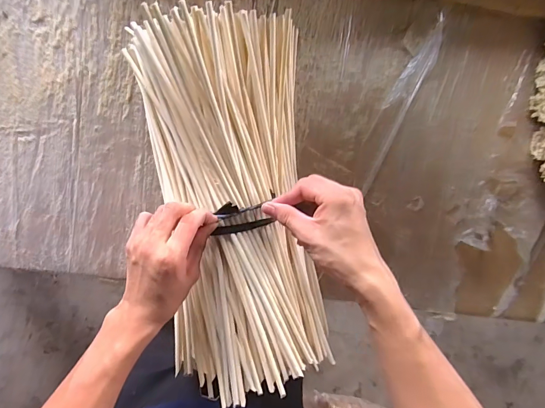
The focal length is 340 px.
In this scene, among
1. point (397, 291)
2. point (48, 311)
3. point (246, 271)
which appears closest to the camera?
point (397, 291)

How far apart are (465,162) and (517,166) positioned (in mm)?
103

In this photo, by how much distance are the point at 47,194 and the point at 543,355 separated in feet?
5.860

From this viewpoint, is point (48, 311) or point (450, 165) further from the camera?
point (48, 311)

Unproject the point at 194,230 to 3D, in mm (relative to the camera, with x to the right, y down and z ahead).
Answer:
(-88, 29, 374)

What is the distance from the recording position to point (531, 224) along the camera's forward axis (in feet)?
2.303

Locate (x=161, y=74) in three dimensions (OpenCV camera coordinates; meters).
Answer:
(-0.131, -0.152, 0.386)

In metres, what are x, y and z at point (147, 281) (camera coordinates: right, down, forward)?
(-0.136, 0.084, 0.358)

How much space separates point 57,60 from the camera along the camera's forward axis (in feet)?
1.763

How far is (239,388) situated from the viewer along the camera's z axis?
1.450ft

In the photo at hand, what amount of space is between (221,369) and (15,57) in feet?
1.938

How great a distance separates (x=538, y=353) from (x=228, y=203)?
159.5cm

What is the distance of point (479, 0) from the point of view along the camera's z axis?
64.5cm

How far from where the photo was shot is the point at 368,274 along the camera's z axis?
0.360 metres

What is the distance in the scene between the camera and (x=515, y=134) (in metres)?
0.697

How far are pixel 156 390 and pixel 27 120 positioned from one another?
49.4 cm

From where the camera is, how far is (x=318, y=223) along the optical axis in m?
0.384

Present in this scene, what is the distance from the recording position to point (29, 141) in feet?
1.763

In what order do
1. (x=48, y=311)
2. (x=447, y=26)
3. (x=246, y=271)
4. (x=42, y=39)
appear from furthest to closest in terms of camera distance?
1. (x=48, y=311)
2. (x=447, y=26)
3. (x=42, y=39)
4. (x=246, y=271)

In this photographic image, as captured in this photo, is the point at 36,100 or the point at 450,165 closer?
the point at 36,100

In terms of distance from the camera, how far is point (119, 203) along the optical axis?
1.897 feet

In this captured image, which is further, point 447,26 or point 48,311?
point 48,311

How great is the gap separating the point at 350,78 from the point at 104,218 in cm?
50.9
